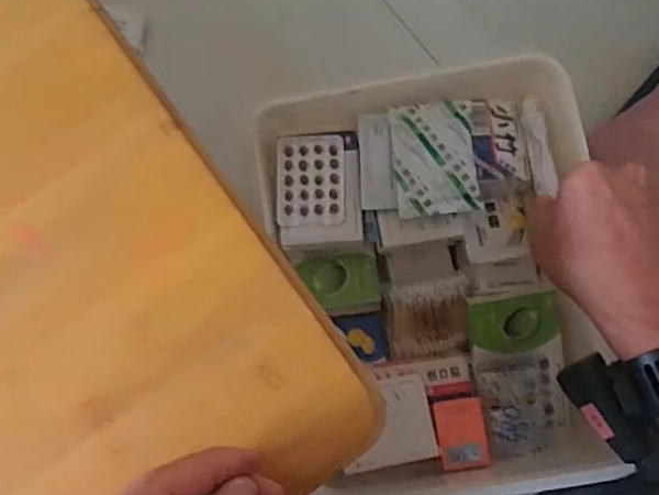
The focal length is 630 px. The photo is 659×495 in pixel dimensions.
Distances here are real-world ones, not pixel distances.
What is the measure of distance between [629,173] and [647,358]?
0.120 meters

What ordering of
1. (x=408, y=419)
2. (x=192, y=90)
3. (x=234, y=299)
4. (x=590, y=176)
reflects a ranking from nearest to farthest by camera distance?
(x=234, y=299), (x=590, y=176), (x=408, y=419), (x=192, y=90)

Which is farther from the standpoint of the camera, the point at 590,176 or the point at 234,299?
the point at 590,176

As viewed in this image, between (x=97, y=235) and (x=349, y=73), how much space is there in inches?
29.50

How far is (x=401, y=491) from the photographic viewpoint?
0.491 metres

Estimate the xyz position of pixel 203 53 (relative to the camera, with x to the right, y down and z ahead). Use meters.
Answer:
(-0.196, -0.301, 1.009)

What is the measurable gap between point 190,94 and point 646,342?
82.1 centimetres

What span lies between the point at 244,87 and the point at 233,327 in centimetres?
76.1

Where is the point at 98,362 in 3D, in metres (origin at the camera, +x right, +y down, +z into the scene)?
(-0.126, 0.063, 0.340)

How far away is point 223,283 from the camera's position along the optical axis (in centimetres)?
34.0

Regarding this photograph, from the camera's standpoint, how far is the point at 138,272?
0.347 m

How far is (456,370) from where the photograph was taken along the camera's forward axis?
22.74 inches

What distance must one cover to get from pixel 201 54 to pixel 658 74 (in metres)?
0.658

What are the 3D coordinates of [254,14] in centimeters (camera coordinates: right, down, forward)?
(-11.8, -36.1, 101.5)

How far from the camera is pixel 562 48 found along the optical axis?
111.2 cm

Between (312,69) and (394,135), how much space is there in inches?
21.15

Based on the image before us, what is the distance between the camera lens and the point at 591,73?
3.612 ft

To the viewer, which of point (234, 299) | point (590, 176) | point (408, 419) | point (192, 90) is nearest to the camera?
point (234, 299)

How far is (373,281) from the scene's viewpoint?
584 millimetres

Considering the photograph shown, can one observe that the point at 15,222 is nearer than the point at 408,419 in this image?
Yes

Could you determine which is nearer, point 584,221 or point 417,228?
point 584,221

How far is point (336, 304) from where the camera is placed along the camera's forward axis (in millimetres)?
575

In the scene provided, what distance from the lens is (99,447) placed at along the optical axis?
0.326m
